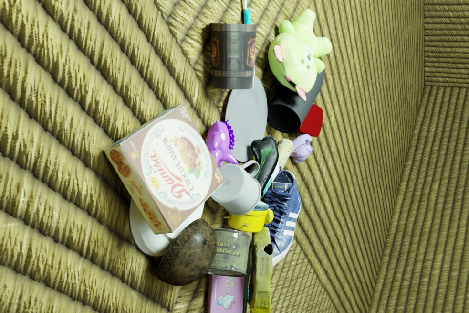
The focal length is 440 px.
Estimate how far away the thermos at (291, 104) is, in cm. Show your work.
Edge pixels: (320, 73), (288, 133)
Real span parallel to the image plane ≈ 16.4 cm
Span in the image = √((320 - 288)² + (133 - 73)²) = 68 px
Depth = focal length · real span / span in the image = 440 · 16.4 / 68 = 106.1 cm
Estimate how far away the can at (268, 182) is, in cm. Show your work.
Edge pixels: (280, 164), (261, 195)
Real span parallel to the image plane ≈ 7.9 cm
Span in the image = √((280 - 261)² + (195 - 164)²) = 36 px
Depth = focal length · real span / span in the image = 440 · 7.9 / 36 = 96.6 cm
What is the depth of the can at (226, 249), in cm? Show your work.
Edge pixels: (232, 229), (226, 276)
Real span parallel to the image plane ≈ 8.8 cm
Span in the image = √((232 - 226)² + (276 - 229)²) = 47 px
Depth = focal length · real span / span in the image = 440 · 8.8 / 47 = 82.4 cm
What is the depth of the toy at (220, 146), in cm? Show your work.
Edge pixels: (213, 123), (221, 166)
Real span parallel to the image plane ≈ 7.9 cm
Span in the image = √((221 - 213)² + (166 - 123)²) = 44 px
Depth = focal length · real span / span in the image = 440 · 7.9 / 44 = 79.0 cm
